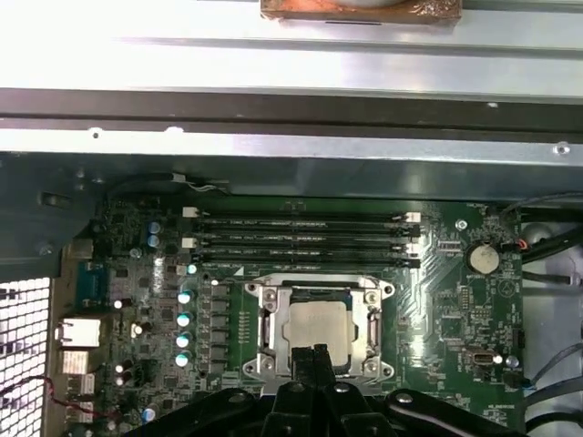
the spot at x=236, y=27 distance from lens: 28 centimeters
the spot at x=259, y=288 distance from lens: 25 centimeters
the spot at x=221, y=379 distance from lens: 24 centimeters
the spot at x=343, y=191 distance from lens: 23 centimeters
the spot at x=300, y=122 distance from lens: 10 centimeters
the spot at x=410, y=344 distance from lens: 25 centimeters
